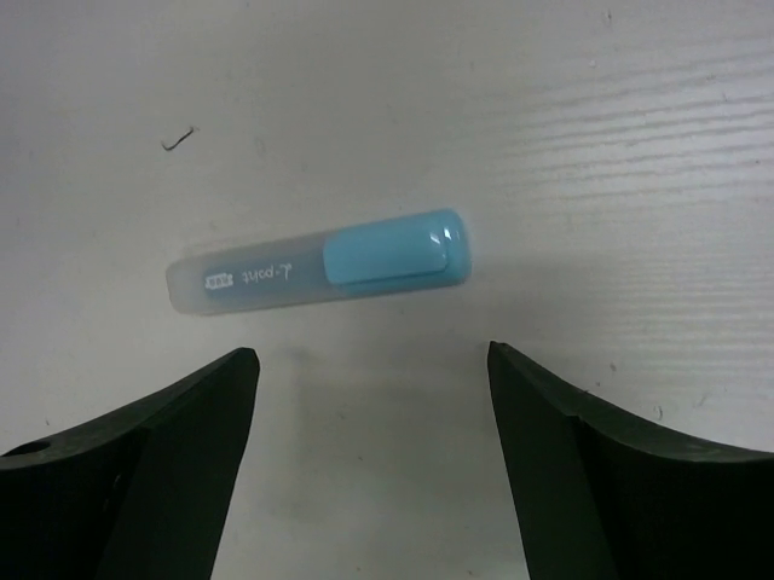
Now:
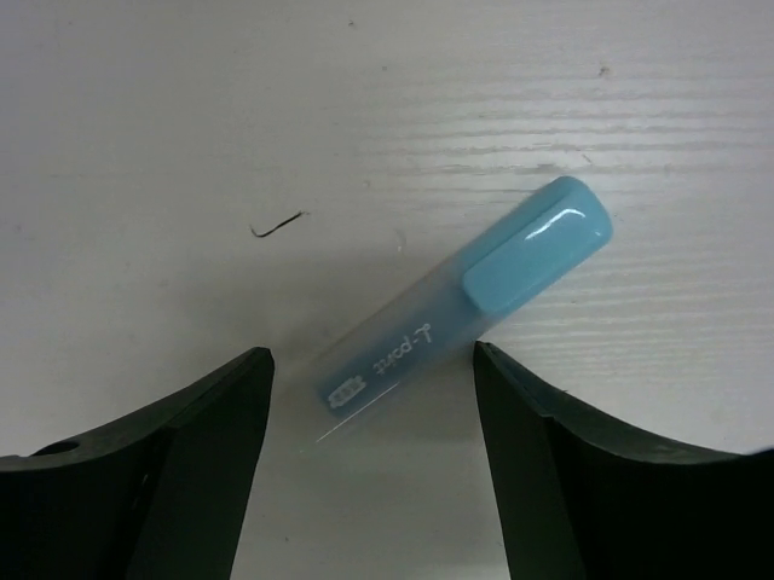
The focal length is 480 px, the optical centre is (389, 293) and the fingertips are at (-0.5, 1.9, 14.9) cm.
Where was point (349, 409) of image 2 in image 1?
[222, 299]
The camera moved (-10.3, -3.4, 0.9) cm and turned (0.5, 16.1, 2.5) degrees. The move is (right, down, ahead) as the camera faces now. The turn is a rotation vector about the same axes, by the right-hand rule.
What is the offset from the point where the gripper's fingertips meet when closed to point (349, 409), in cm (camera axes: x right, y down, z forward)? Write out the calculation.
In image 1: (222, 299)
Lens distortion: small
Without the rotation = (222, 299) rotated by (-0.5, -16.1, -2.5) degrees = (50, 316)
Parallax in x = 50 - 349 = -299 px
Pixels from centre = 50 - 389 = -339 px
Depth = (focal length × move right - pixels from centre × move ahead) / parallax = (480 × (-10.3) - (-339) × 0.9) / (-299) = (-4944 - (-305.1)) / (-299) = -4638.9 / (-299) = 15.5 cm
Right of the camera = (x - centre x) × depth / focal length = (349 - 389) × 15.5 / 480 = -1.3 cm
Down from the camera = (y - centre y) × depth / focal length = (409 - 293) × 15.5 / 480 = 3.7 cm
From the fingertips = (right, down, depth) - fingertips = (-1.3, 3.7, 15.5) - (-0.5, 1.9, 14.9) = (-0.8, 1.8, 0.6) cm
Between the fingers? maybe
